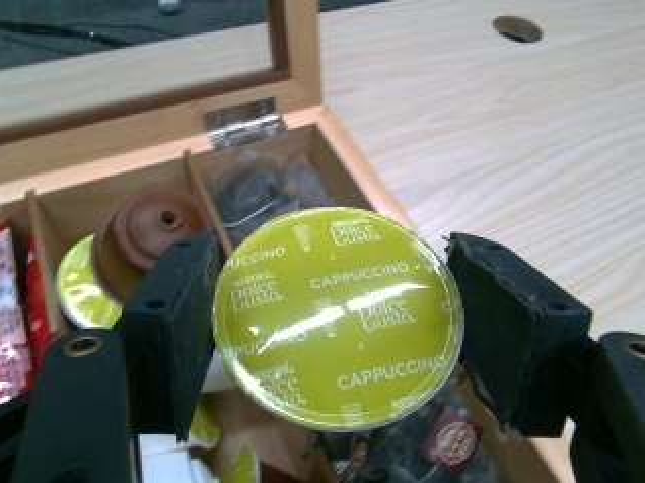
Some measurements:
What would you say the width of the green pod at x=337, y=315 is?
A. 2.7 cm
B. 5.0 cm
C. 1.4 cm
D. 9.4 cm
B
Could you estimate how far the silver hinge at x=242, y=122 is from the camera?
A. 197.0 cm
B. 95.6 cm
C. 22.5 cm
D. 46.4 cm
C
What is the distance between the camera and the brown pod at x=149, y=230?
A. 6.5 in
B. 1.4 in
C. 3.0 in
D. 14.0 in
A
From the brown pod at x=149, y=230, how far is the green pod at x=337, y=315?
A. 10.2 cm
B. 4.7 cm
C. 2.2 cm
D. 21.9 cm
A
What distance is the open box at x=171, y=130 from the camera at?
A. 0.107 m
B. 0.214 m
B
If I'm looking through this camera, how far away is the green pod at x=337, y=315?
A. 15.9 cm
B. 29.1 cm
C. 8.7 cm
C
